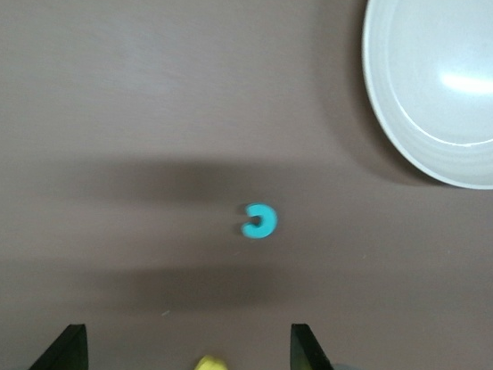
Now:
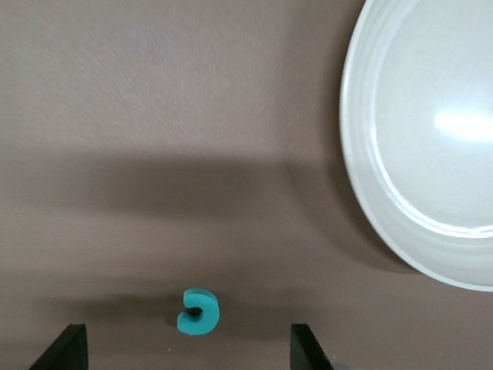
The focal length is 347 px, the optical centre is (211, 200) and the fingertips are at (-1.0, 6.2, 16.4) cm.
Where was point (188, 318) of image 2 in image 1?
[251, 224]
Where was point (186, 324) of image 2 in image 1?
[250, 228]
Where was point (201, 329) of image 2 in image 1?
[262, 232]
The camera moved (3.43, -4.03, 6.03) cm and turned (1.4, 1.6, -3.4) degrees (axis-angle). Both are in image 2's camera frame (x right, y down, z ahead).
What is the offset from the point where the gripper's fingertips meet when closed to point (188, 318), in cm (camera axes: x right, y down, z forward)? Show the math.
Same point in image 1: (251, 224)
Lens distortion: small
Corrected for the turn = (251, 224) rotated by (-1.4, -1.6, 3.4) degrees = (240, 234)
Disparity in y = 234 − 318 = -84 px
Pixels from centre = 234 − 200 = 34 px
Depth = (focal length × move down − pixels from centre × move ahead) / disparity = (347 × (-4.03) − 34 × 6.03) / (-84) = (-1398.41 − 205.02) / (-84) = -1603.43 / (-84) = 19.1 cm
Right of the camera = (x − centre x) × depth / focal length = (188 − 211) × 19.1 / 347 = -1.3 cm
Down from the camera = (y − centre y) × depth / focal length = (318 − 200) × 19.1 / 347 = 6.5 cm
Offset = (right, down, depth) − fingertips = (-1.3, 6.5, 19.1) − (-1.0, 6.2, 16.4) = (-0.3, 0.3, 2.7) cm
Between the fingers? no
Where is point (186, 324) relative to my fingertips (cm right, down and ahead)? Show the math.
Same point in image 1: (250, 228)
Lens distortion: small
Corrected for the turn = (250, 228) rotated by (-1.4, -1.6, 3.4) degrees = (238, 238)
Disparity in y = 238 − 324 = -86 px
Pixels from centre = 238 − 200 = 38 px
Depth = (focal length × move down − pixels from centre × move ahead) / disparity = (347 × (-4.03) − 38 × 6.03) / (-86) = (-1398.41 − 229.14) / (-86) = -1627.55 / (-86) = 18.9 cm
Right of the camera = (x − centre x) × depth / focal length = (186 − 211) × 18.9 / 347 = -1.4 cm
Down from the camera = (y − centre y) × depth / focal length = (324 − 200) × 18.9 / 347 = 6.8 cm
Offset = (right, down, depth) − fingertips = (-1.4, 6.8, 18.9) − (-1.0, 6.2, 16.4) = (-0.4, 0.6, 2.5) cm
Between the fingers? no
